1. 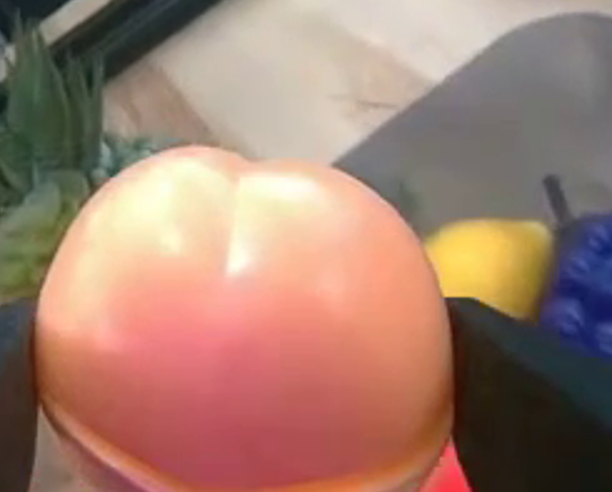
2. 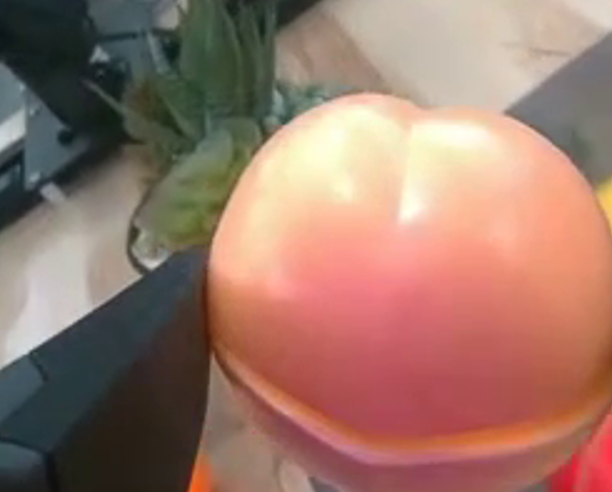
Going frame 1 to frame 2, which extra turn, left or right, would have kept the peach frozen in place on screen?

right

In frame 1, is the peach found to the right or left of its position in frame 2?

left

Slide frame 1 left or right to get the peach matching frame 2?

right

